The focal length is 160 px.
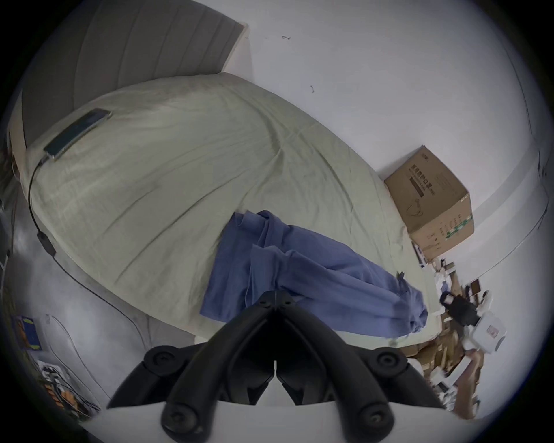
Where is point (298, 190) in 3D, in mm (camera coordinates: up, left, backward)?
(65, -44, -332)

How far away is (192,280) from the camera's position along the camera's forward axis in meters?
0.144

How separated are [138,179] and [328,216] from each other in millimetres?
349

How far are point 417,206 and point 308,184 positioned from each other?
95.1 cm

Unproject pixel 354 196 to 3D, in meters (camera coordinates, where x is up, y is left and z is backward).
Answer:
(0.084, -0.252, -0.497)

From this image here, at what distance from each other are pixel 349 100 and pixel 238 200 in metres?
1.102

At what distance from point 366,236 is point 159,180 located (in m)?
0.461

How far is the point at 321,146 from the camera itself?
601 mm

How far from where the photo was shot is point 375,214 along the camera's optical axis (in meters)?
0.540

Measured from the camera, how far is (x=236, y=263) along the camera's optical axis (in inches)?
6.80

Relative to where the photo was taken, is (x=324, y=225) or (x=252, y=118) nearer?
(x=324, y=225)

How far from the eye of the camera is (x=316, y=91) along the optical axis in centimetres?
81.7

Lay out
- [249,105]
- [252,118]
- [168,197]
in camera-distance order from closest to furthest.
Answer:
1. [168,197]
2. [252,118]
3. [249,105]

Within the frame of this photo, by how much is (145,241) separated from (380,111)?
1.331m

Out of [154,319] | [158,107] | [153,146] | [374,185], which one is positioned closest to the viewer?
[154,319]

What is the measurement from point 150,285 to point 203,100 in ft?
1.598

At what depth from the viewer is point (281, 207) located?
0.897 feet

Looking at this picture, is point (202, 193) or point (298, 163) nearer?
point (202, 193)

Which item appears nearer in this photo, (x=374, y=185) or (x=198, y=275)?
(x=198, y=275)

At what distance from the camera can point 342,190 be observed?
0.463 metres

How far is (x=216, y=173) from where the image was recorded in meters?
0.238

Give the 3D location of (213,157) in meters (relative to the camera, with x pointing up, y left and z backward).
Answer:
(0.111, 0.110, -0.253)

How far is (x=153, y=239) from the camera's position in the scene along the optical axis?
0.141 metres
